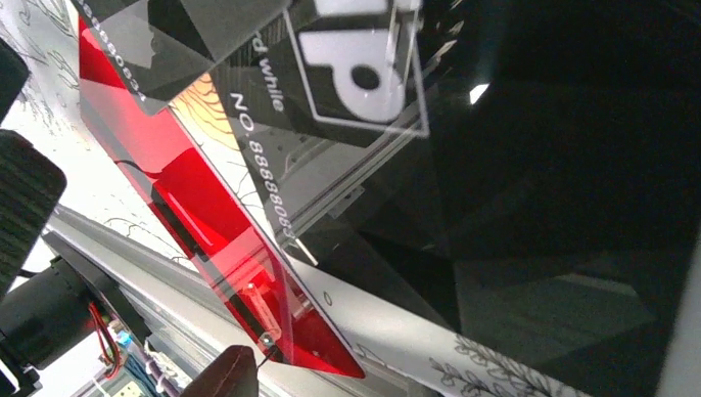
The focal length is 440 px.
Q: Could you estimate how far point <136, 29> is from the camera? Measure in cm.
A: 6.3
Q: Please compare point <557, 169> and point <197, 131> and say which is nearer to the camera.
A: point <557, 169>
Q: Does the camera see point <138, 33> from a shorter distance than point <622, 124>? True or false?
A: False
Q: Is point <69, 84> more distant from the camera than 5.1 cm? True or false?
A: True
Q: From point <129, 5>, how far is point <136, 29>? Measure in cm.
A: 0.4
